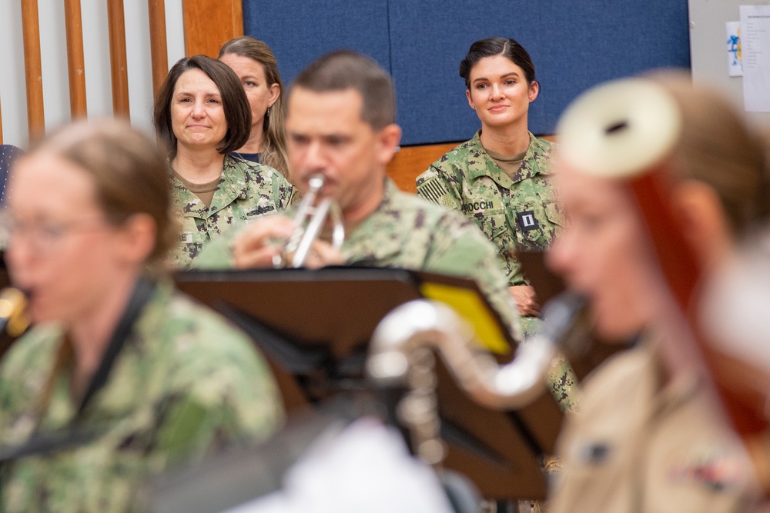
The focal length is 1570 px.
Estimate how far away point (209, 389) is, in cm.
176.6
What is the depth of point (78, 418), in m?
1.82
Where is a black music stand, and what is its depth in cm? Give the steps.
Pixel: (336, 353)
Endpoints: (179, 273), (552, 451)
Span in the image = sqrt((552 - 179)**2 + (451 - 273)**2) = 413 px
Physical span ~ 55.5 cm
Depth = focal length * physical span / span in the image = 1570 * 55.5 / 413 = 211.0 cm
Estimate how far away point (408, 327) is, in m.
1.61
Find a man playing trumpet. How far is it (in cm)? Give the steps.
Pixel: (364, 192)
Endpoints: (290, 94), (567, 404)
Span in the image = sqrt((567 - 290)**2 + (404 - 94)**2) = 416 px
Physical span ~ 67.9 cm
Depth = focal length * physical span / span in the image = 1570 * 67.9 / 416 = 256.3 cm
